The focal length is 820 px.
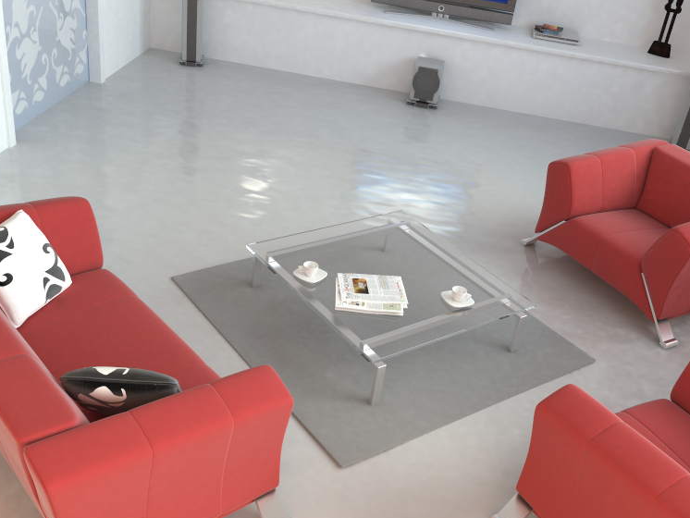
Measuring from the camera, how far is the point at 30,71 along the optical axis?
20.3 feet

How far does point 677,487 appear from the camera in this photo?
8.69 ft

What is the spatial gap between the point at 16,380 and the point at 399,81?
5863mm

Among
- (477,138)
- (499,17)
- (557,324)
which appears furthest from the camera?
(499,17)

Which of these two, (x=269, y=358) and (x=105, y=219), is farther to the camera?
(x=105, y=219)

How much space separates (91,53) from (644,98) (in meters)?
4.95

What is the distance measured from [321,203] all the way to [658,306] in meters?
2.32

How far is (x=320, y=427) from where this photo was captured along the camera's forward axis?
3703 millimetres

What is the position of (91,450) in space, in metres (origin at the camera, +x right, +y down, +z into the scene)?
(-0.77, 0.58, 2.48)

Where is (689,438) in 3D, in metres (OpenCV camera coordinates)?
(1.43, 0.74, 3.35)

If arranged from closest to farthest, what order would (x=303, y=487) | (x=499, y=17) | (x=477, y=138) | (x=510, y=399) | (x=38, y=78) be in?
(x=303, y=487) → (x=510, y=399) → (x=38, y=78) → (x=477, y=138) → (x=499, y=17)

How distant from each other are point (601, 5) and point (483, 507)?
5903 mm

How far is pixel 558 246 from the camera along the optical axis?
518cm

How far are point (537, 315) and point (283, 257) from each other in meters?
1.54

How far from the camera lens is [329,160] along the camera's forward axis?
250 inches

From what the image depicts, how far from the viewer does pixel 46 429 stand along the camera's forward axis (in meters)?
2.50

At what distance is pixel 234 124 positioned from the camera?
6736 mm

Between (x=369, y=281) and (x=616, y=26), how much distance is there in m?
4.99

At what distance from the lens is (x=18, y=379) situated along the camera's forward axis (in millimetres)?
2678

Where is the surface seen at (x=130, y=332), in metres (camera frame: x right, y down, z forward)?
(-0.92, 0.32, 3.52)

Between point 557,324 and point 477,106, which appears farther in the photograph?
point 477,106

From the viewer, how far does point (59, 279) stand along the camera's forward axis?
3678 millimetres

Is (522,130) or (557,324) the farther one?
(522,130)
